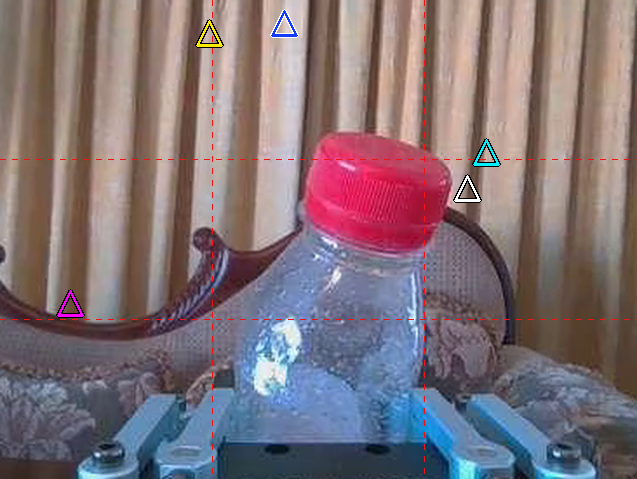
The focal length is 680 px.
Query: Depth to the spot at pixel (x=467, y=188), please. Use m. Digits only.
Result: 2.36
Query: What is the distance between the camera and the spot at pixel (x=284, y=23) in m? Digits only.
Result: 2.24
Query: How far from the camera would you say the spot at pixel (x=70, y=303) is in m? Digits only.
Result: 2.26
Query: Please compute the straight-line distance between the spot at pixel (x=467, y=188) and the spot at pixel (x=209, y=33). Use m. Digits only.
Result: 1.02
